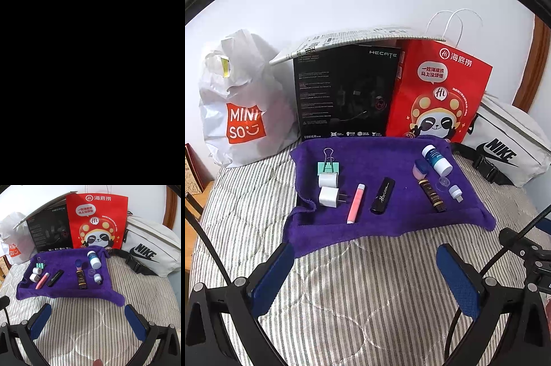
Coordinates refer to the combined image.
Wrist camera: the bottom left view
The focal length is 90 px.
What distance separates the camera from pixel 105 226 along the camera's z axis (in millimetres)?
299

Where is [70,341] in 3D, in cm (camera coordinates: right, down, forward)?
(-5.2, 17.4, 17.4)

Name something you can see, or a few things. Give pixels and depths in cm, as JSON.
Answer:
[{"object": "purple towel", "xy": [64, 290], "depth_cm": 23.2}, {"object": "black tube", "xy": [55, 277], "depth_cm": 29.0}]

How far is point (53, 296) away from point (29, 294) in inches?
4.09

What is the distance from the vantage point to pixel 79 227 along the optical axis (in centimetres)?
30.8

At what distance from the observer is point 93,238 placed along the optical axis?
1.115 ft

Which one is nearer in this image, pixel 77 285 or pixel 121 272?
pixel 77 285

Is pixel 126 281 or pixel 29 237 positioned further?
pixel 29 237

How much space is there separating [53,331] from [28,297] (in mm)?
165

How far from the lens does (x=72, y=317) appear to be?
21.8cm

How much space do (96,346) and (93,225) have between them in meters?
0.406

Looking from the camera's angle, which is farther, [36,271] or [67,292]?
[36,271]

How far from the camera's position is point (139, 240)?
0.290 meters

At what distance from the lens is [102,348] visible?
0.521 ft

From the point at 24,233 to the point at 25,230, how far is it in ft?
0.090

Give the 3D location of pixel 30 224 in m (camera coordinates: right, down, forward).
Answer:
(-0.275, -0.245, 0.272)

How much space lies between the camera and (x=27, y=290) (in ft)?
0.774

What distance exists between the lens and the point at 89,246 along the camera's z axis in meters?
0.367
